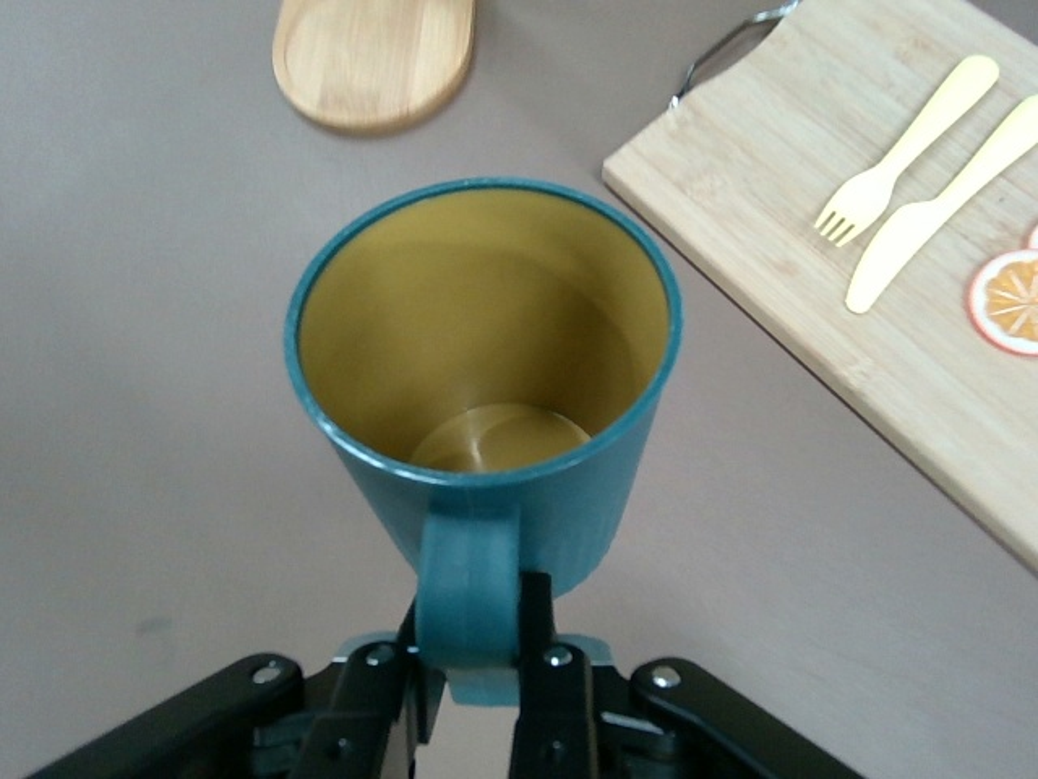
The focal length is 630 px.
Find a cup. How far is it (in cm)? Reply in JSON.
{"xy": [484, 331], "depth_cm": 18.1}
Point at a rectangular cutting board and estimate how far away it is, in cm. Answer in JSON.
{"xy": [733, 174], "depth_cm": 36.3}
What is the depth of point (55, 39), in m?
0.461
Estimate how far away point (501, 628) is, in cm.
11.1
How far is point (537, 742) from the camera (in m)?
0.088
